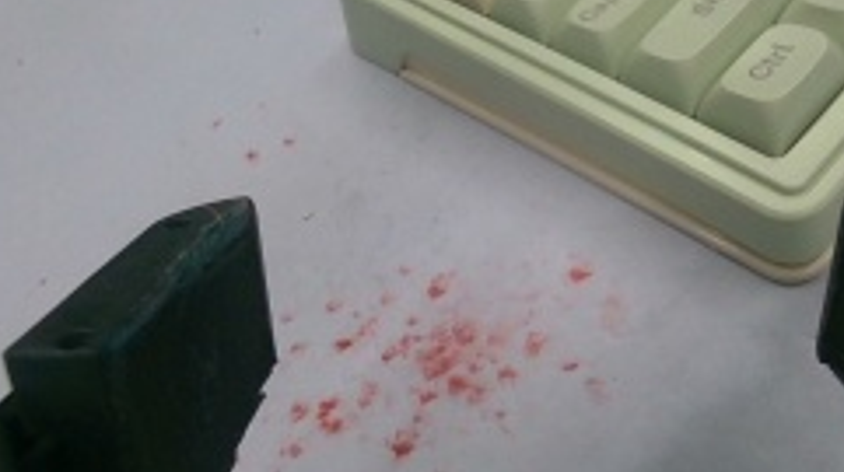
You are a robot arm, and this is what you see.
- With the camera held level facing north, which way from centre lies the keyboard at 726,36, west or east?
- east
- Cropping away the half of the image without the part of the keyboard at 726,36, which half would be kept, left or right?
- right
